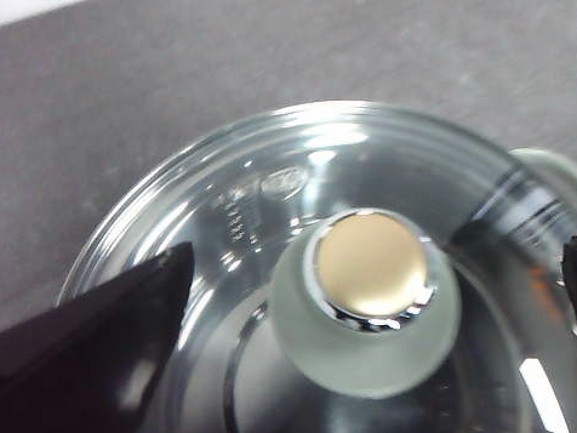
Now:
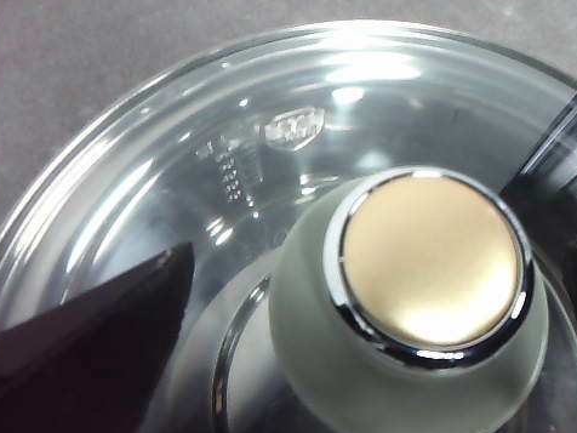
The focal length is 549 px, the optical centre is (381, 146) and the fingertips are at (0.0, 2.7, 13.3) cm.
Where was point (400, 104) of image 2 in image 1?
[363, 163]
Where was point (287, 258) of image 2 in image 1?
[281, 271]
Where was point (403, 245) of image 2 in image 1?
[354, 258]
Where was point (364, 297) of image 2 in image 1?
[330, 290]
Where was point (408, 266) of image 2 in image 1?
[358, 271]
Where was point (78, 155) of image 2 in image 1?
[132, 203]
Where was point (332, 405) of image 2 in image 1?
[313, 363]
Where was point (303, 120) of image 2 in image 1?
[291, 176]
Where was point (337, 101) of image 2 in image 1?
[315, 161]
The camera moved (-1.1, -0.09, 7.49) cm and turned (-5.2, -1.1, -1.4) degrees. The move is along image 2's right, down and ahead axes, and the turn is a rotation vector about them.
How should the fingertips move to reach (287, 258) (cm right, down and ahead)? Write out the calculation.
Match in image 1: (281, 271)
Lens distortion: small
With the camera's turn undone = (281, 271) rotated by (5.2, 1.1, 1.4) degrees = (291, 217)
Parallax in y = 217 - 258 = -41 px
Pixels from centre = 217 - 146 = 71 px
Depth = (focal length * move down - pixels from centre * move ahead) / parallax = (549 * (-0.09) - 71 * 7.49) / (-41) = (-49.41 - 531.79) / (-41) = -581.2 / (-41) = 14.2 cm
Right of the camera = (x - centre x) * depth / focal length = (287 - 381) * 14.2 / 549 = -2.4 cm
Down from the camera = (y - centre y) * depth / focal length = (258 - 146) * 14.2 / 549 = 2.9 cm
From the fingertips = (right, down, depth) - fingertips = (-2.4, 2.9, 14.2) - (0.0, 2.7, 13.3) = (-2.4, 0.2, 0.9) cm
Would closing now pinch that exact spot? maybe
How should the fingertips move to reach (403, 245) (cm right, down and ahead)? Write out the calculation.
Match in image 1: (354, 258)
Lens distortion: small
With the camera's turn undone = (354, 258) rotated by (5.2, 1.1, 1.4) degrees = (363, 206)
Parallax in x = 363 - 403 = -40 px
Pixels from centre = 363 - 381 = -18 px
Depth = (focal length * move right - pixels from centre * move ahead) / parallax = (549 * (-1.1) - (-18) * 7.49) / (-40) = (-603.9 - (-134.82)) / (-40) = -469.08 / (-40) = 11.7 cm
Right of the camera = (x - centre x) * depth / focal length = (403 - 381) * 11.7 / 549 = 0.5 cm
Down from the camera = (y - centre y) * depth / focal length = (245 - 146) * 11.7 / 549 = 2.1 cm
From the fingertips = (right, down, depth) - fingertips = (0.5, 2.1, 11.7) - (0.0, 2.7, 13.3) = (0.5, -0.6, -1.6) cm
Would closing now pinch that exact spot? maybe
